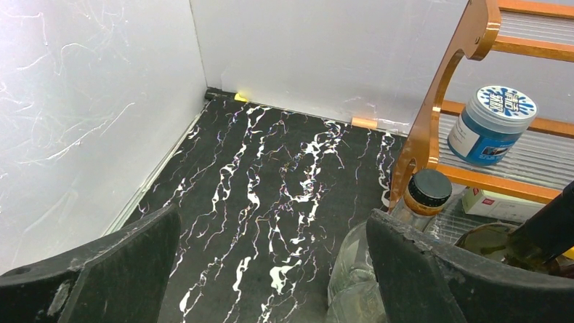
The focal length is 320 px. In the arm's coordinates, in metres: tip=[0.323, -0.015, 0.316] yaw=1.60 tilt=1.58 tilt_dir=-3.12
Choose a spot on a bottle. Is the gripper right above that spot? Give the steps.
Bottle: pixel (527, 246)
Spot straight below the gripper: below the picture
Offset right in the picture ≈ 0.182 m
Offset up in the picture ≈ 0.021 m
Picture right, in the arm's axes = (cos(yaw), sin(yaw)) = (cos(1.60), sin(1.60)) = (-0.029, 1.000)
Picture up, in the arm's axes = (-sin(yaw), cos(yaw)) = (-1.000, -0.029)
Move = offset right × picture right + offset up × picture up = 0.182 × (-0.029, 1.000) + 0.021 × (-1.000, -0.029) = (-0.026, 0.181) m
New position = tip + move = (0.323, -0.015) + (-0.026, 0.181) = (0.297, 0.166) m
Distance to move = √((-0.026)² + 0.181²) = 0.183 m
Lined up (within 0.02 m)? 0.183 ≥ 0.02, so no
